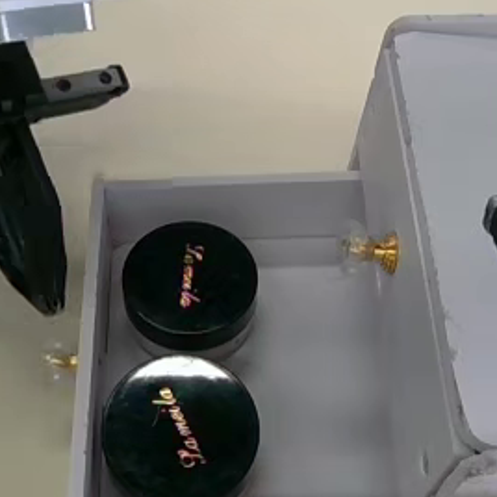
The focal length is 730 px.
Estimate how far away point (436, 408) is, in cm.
18.7
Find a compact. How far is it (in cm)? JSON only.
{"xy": [178, 418], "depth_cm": 24.5}
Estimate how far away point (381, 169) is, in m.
0.256
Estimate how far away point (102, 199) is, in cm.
28.9
